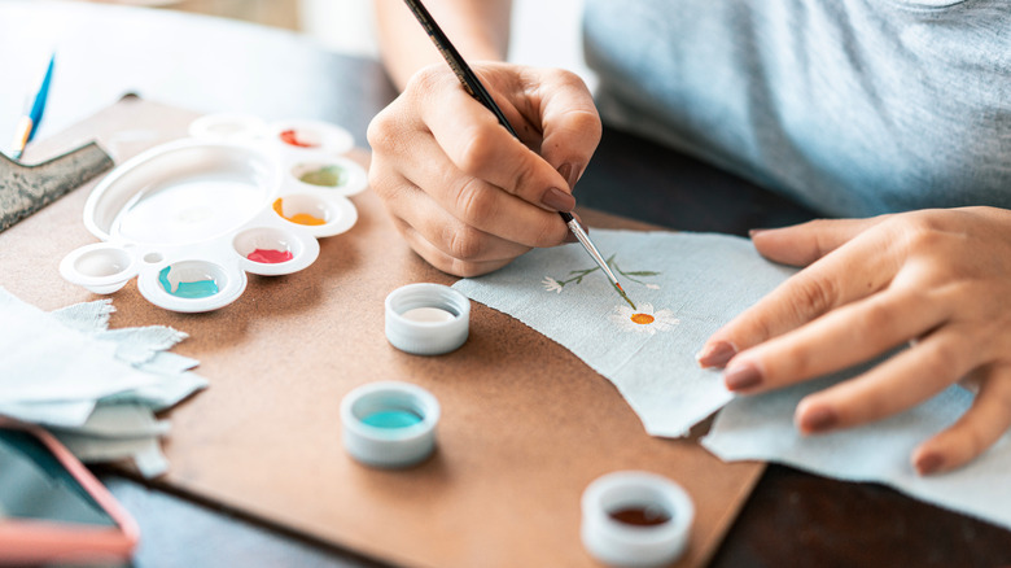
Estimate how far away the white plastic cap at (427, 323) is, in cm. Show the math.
Edges: (384, 320), (469, 320)
Real span ≈ 3.6 cm
Span in pixels = 469 − 384 = 85 px
Focal length ≈ 1870 px
Depth = focal length × real span ÷ span in pixels = 1870 × 3.6 ÷ 85 = 79.2 cm
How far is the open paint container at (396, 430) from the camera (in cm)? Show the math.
Edges: (340, 418), (439, 418)
Real span ≈ 3.8 cm
Span in pixels = 439 − 340 = 99 px
Depth = focal length × real span ÷ span in pixels = 1870 × 3.8 ÷ 99 = 71.8 cm
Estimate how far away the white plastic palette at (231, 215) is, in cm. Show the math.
Edges: (63, 279), (352, 141)
Real span ≈ 14.5 cm
Span in pixels = √((352 − 63)² + (279 − 141)²) = 320 px
Depth = focal length × real span ÷ span in pixels = 1870 × 14.5 ÷ 320 = 84.7 cm
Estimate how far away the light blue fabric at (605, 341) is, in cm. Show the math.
Edges: (525, 253), (727, 403)
Real span ≈ 10.9 cm
Span in pixels = √((727 − 525)² + (403 − 253)²) = 252 px
Depth = focal length × real span ÷ span in pixels = 1870 × 10.9 ÷ 252 = 80.9 cm
